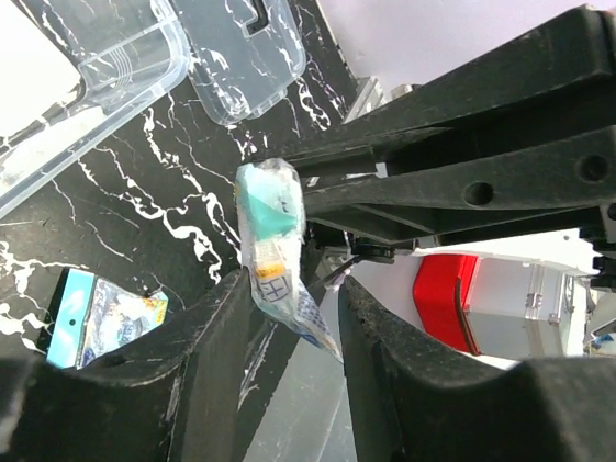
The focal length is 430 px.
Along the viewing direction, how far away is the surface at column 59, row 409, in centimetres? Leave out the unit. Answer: 3.9
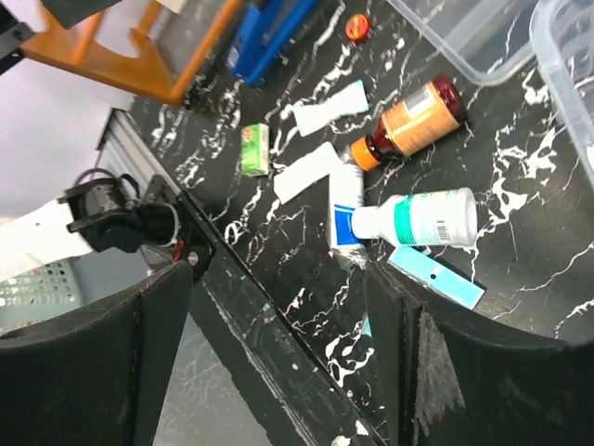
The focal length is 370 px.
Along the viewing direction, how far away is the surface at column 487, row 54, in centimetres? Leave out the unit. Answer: 30.1
